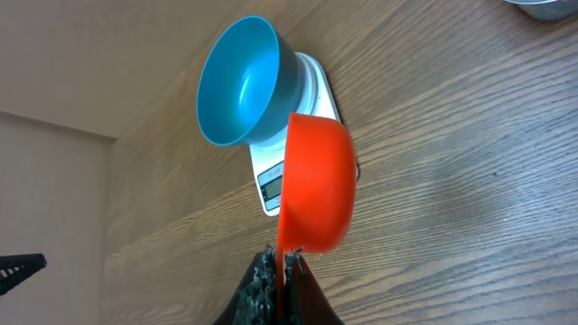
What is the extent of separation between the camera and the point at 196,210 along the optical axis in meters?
0.571

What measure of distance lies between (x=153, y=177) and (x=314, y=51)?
0.527 metres

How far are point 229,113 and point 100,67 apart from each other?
17.56 inches

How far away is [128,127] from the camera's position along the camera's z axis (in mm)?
901

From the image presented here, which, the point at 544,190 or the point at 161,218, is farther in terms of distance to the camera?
the point at 161,218

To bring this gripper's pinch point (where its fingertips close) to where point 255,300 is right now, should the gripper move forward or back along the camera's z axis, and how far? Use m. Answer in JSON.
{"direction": "back", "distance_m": 0.032}

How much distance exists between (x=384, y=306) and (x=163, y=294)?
48.8 centimetres

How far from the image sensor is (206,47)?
65.4cm

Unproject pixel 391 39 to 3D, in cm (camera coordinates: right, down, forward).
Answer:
(12.5, -14.5, 34.6)

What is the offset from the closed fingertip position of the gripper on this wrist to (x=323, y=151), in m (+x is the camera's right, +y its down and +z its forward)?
(0.013, -0.038, 0.007)

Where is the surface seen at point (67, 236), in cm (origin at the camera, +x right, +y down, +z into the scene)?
(-62.0, 21.2, 82.2)

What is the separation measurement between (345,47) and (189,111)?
0.405 meters

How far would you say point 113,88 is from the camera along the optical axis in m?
0.746

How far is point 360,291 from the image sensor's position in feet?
1.052

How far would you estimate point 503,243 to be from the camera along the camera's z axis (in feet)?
0.799

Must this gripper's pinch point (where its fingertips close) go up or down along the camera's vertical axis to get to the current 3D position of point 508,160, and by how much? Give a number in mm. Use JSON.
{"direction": "up", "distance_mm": 36}

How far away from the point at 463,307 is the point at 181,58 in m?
0.706

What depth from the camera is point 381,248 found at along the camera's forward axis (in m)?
0.313

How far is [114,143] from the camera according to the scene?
0.976 metres

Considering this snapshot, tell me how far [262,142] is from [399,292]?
0.772 ft

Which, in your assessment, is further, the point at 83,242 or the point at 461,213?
the point at 83,242

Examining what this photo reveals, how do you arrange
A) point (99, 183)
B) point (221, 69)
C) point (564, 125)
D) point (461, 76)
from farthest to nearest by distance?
point (99, 183)
point (221, 69)
point (461, 76)
point (564, 125)

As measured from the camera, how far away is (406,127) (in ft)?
1.036

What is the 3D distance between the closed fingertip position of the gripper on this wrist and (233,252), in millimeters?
407

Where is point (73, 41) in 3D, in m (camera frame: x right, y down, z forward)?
(-0.448, -0.253, 0.611)

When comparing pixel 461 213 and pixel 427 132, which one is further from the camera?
pixel 427 132

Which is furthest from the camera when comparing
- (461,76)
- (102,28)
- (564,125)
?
(102,28)
